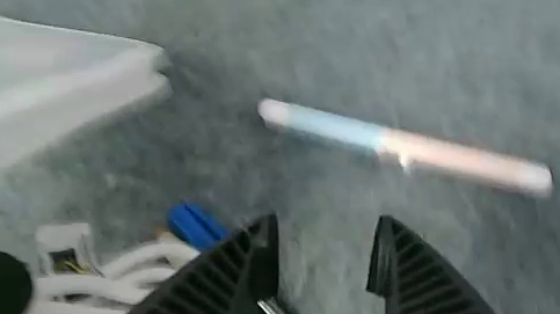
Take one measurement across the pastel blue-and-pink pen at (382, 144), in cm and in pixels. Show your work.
Real span: about 14.9 cm
Edge pixels: (259, 115), (552, 186)
Span in the image = sqrt((552 - 259)^2 + (186 - 115)^2) = 301 px
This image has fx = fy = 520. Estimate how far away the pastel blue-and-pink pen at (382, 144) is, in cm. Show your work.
Depth = focal length * real span / span in the image = 520 * 14.9 / 301 = 25.7 cm
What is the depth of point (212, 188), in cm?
26.3
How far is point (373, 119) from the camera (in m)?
0.269
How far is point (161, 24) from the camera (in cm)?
30.2
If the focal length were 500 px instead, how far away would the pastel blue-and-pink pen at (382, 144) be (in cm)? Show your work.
Depth = focal length * real span / span in the image = 500 * 14.9 / 301 = 24.8 cm
